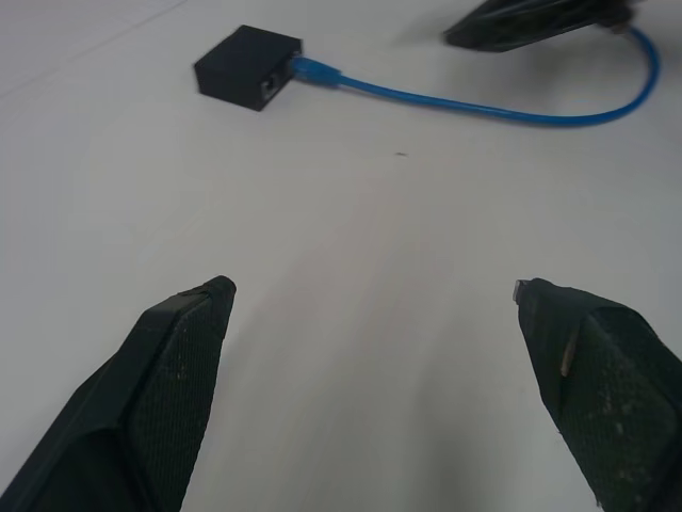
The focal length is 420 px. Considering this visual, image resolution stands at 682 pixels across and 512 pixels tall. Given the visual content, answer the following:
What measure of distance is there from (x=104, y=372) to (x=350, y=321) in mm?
98

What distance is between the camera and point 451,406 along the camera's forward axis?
0.436 ft

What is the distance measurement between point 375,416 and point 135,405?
0.297 feet

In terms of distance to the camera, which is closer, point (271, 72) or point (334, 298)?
point (334, 298)

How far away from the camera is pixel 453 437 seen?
0.128m

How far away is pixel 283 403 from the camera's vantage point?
0.131 meters

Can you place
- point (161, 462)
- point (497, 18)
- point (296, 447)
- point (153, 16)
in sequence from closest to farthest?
1. point (161, 462)
2. point (296, 447)
3. point (497, 18)
4. point (153, 16)

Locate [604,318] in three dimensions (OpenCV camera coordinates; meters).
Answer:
(0.045, 0.010, 0.071)

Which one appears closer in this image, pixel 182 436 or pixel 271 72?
pixel 182 436

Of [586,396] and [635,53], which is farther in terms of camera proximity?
[635,53]

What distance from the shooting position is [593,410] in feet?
0.228

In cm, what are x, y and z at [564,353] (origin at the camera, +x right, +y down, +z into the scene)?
(4.2, 1.8, 7.8)

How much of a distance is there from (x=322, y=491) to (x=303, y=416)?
0.072 feet

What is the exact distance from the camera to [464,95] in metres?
0.230

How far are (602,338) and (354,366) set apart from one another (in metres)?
0.088

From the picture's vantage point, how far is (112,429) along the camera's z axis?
0.184 feet

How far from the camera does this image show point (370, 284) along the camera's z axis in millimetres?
162

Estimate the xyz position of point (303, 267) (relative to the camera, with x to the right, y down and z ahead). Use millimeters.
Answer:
(-15, 4, 165)

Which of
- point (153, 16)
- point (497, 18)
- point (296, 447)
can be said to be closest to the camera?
point (296, 447)

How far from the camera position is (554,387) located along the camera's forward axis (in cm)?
8.2

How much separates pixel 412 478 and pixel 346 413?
0.089 ft

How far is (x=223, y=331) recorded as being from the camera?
0.096 metres

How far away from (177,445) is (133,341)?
1.9cm
